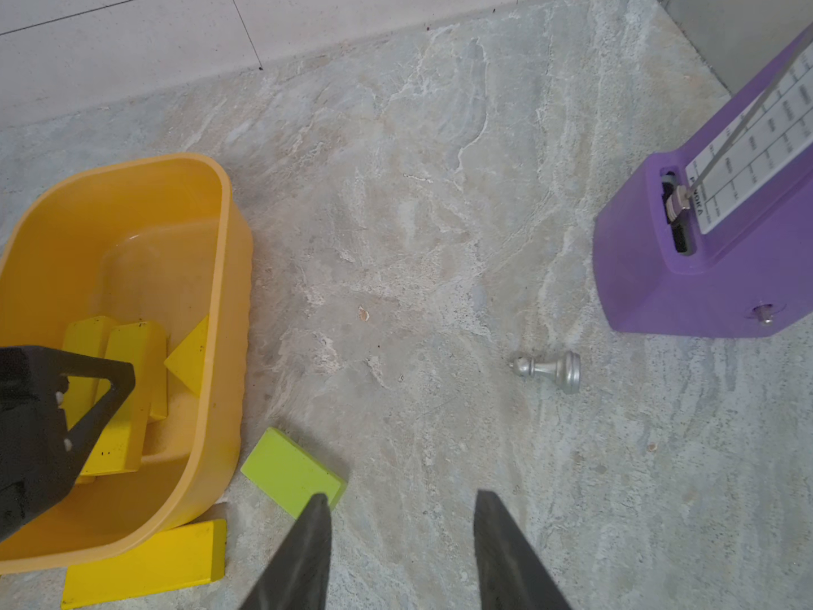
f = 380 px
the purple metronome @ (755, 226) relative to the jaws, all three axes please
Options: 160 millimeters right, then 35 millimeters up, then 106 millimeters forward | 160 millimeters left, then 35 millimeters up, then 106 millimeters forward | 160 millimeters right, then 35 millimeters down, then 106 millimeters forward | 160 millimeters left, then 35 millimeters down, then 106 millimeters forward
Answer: 160 millimeters right, then 35 millimeters up, then 106 millimeters forward
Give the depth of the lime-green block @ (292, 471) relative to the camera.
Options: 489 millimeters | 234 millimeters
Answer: 234 millimeters
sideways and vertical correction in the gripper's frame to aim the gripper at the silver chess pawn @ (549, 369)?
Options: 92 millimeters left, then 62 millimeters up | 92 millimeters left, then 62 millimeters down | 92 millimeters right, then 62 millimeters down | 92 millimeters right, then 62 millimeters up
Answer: 92 millimeters right, then 62 millimeters down
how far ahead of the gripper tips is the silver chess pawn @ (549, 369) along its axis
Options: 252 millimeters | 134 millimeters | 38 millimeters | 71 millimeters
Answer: 134 millimeters
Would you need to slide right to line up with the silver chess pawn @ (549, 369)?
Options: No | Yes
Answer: Yes
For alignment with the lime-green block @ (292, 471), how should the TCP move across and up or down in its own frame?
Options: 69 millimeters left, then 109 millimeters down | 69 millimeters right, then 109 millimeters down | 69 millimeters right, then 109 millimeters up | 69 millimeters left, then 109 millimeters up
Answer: 69 millimeters left, then 109 millimeters down
